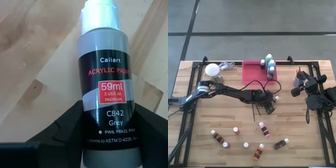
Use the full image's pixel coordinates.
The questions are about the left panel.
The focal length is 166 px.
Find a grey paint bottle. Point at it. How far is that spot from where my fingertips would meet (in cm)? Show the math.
Where the fingertips would meet: pixel (107, 108), depth ≈ 11.0 cm
Grey paint bottle: pixel (106, 83), depth ≈ 8.7 cm
Ahead = object depth - fingertip depth = 8.7 - 11.0 = -2.3 cm
Right of the fingertips ≈ -0.3 cm
Down from the fingertips ≈ -1.7 cm
Straight-line distance = √(ahead² + right² + down²) = √((-2.3)² + (-0.3)² + (-1.7)²) = 2.9 cm
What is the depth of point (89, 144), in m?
0.08
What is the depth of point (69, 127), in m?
0.07
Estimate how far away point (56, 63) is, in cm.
11.7
